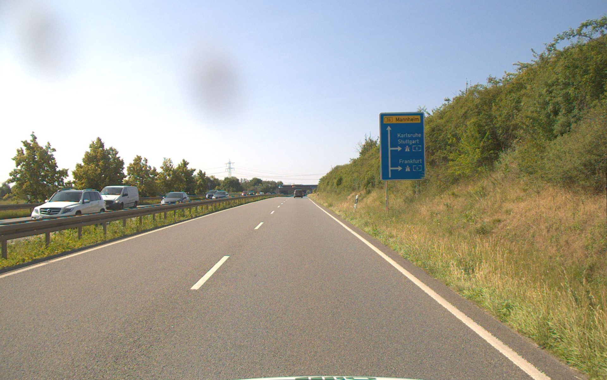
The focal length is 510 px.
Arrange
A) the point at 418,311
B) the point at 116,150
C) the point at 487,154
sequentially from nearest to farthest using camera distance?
the point at 418,311 < the point at 487,154 < the point at 116,150

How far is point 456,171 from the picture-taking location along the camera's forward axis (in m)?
22.8

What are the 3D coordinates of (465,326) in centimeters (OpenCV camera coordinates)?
(184, 155, 596)

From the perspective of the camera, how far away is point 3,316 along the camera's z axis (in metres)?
6.16

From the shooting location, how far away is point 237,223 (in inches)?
876

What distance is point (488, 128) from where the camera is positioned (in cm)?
2225

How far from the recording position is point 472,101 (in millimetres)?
26732

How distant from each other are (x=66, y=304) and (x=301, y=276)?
3766mm

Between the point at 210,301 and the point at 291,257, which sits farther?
the point at 291,257

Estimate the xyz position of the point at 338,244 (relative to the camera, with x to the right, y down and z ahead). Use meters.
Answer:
(0.81, 1.50, 13.92)

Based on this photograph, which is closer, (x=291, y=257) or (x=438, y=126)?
(x=291, y=257)

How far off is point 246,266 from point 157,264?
1760mm

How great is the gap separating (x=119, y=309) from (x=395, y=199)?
88.2 ft

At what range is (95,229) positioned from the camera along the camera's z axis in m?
16.0

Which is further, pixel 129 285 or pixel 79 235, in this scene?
pixel 79 235

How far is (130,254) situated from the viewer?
11.8 m

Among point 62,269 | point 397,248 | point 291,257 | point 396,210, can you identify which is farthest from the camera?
point 396,210

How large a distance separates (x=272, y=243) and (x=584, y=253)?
7.72 metres

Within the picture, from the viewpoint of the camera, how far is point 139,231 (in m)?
18.4

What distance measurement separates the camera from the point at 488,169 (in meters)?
22.1

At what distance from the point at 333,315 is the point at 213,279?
9.47 ft

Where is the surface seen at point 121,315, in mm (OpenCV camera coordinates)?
(-2231, 1459, 6101)

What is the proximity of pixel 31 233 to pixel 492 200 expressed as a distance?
1399 centimetres
